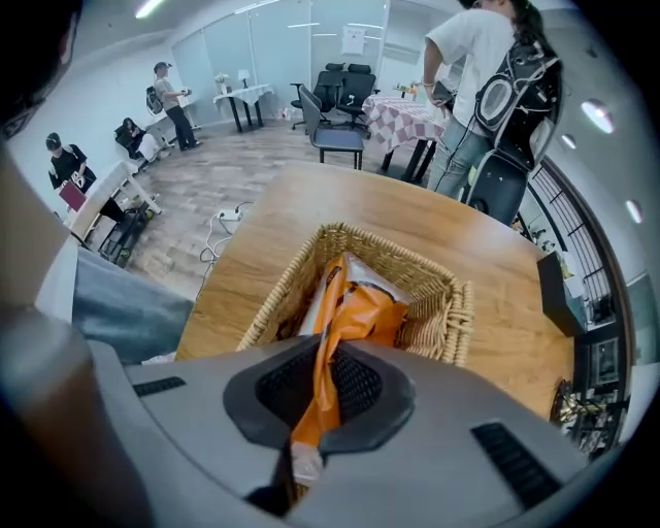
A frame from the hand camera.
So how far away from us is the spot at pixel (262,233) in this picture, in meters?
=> Depth: 0.23 meters.
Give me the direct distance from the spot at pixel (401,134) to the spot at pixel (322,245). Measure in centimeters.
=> Just about 116 centimeters.
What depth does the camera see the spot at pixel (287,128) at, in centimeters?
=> That's 206 centimeters.
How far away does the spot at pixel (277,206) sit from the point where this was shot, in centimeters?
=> Its depth is about 25 centimeters.
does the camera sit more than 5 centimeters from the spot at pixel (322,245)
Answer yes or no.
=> Yes
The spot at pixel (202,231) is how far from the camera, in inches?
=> 44 inches, roughly.
